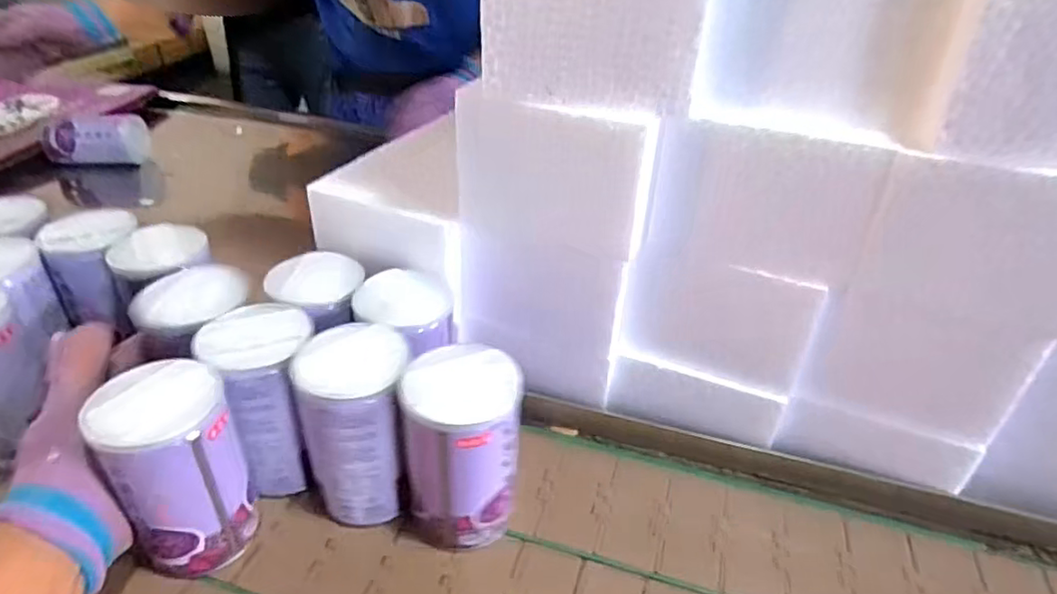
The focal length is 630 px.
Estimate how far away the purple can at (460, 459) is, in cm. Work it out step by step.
Opposite edges: (460, 344), (460, 549)
Physical span ≈ 12.2 cm
Span in the image = 549 − 344 = 205 px
Distance from the camera = focal length × physical span / span in the image = 630 × 12.2 / 205 = 37.5 cm
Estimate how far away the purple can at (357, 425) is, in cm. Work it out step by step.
Opposite edges: (352, 322), (339, 523)
Physical span ≈ 12.3 cm
Span in the image = √((352 − 339)² + (523 − 322)²) = 201 px
Distance from the camera = focal length × physical span / span in the image = 630 × 12.3 / 201 = 38.6 cm
